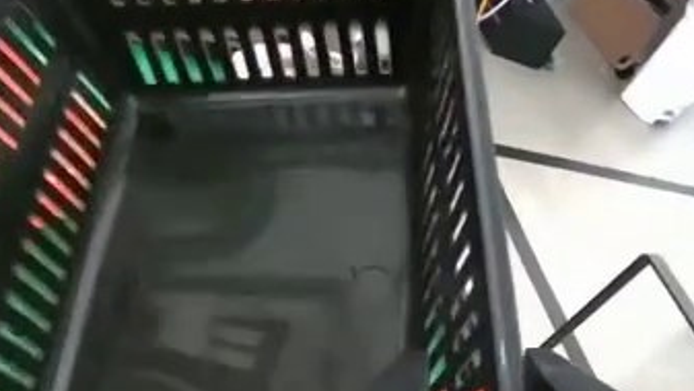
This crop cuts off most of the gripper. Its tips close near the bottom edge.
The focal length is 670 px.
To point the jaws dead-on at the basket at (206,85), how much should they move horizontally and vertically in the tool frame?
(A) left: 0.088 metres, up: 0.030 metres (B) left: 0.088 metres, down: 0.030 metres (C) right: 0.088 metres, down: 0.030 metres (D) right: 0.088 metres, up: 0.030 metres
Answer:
A
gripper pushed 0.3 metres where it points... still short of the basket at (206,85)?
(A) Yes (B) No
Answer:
B
